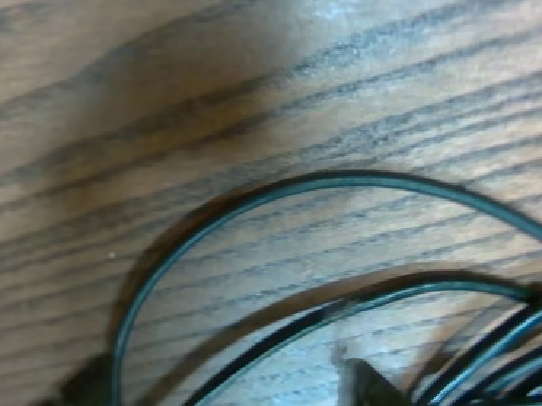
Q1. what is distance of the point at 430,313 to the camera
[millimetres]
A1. Approx. 133 millimetres

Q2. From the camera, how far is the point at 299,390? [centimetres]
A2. Approx. 13.9 centimetres

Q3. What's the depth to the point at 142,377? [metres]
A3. Approx. 0.135 metres

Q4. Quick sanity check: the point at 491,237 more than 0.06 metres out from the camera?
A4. Yep

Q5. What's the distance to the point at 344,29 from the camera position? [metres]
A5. Approx. 0.111 metres

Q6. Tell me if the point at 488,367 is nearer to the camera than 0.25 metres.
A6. Yep

